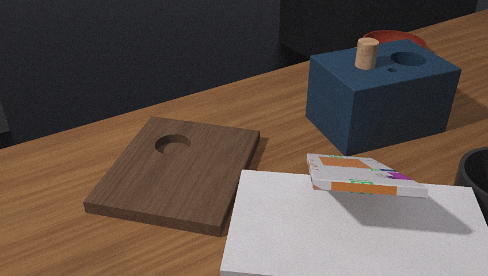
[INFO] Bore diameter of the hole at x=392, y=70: 6 mm
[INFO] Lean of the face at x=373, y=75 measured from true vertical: 90°
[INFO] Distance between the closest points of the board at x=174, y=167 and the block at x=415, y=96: 44 mm
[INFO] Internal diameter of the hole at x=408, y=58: 24 mm
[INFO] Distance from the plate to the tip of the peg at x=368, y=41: 17 mm
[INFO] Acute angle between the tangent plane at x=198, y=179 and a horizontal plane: 0°
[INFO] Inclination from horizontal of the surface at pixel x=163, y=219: 90°
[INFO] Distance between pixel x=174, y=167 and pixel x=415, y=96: 161 mm
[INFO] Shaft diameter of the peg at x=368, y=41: 13 mm
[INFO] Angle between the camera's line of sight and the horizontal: 34°
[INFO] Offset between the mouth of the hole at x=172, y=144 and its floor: 7 mm
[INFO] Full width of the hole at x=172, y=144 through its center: 23 mm
